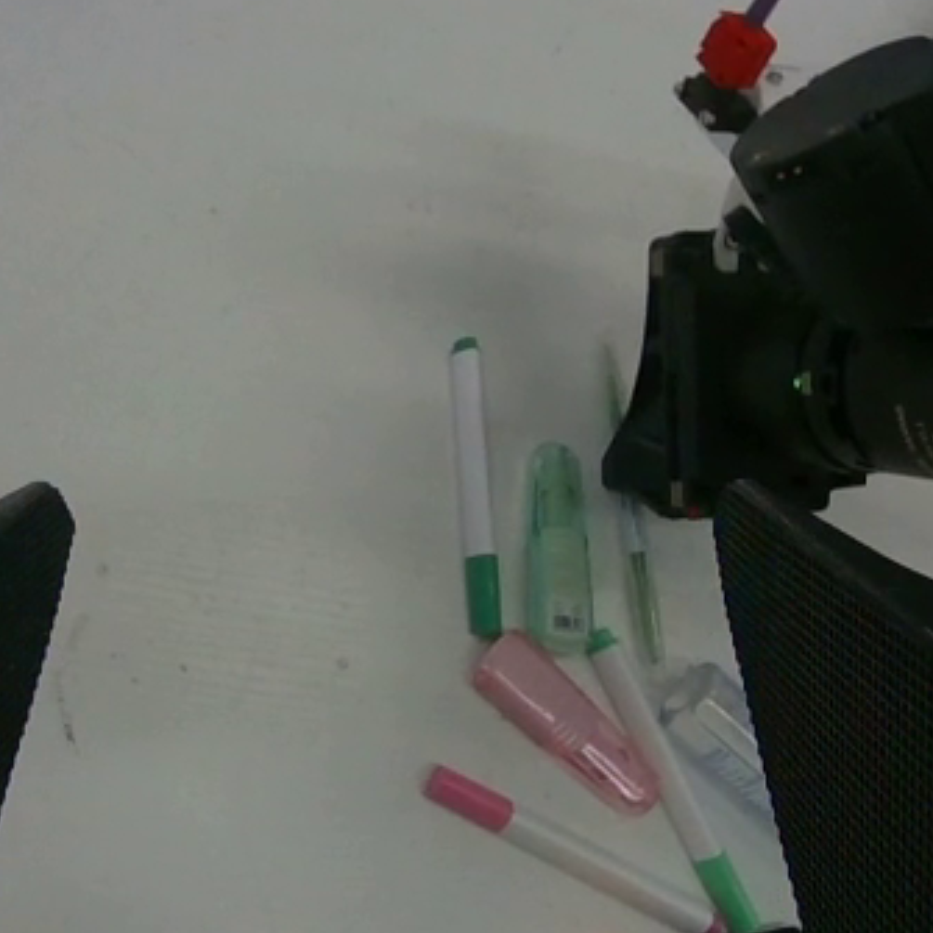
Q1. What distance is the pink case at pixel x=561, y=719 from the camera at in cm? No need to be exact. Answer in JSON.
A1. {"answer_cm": 40}

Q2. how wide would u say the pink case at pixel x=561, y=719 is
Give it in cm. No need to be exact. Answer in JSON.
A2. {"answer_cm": 3}

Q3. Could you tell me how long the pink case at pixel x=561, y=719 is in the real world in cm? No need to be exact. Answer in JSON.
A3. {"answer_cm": 9}

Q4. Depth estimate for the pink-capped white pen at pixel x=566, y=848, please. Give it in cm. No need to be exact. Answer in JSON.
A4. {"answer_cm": 39}

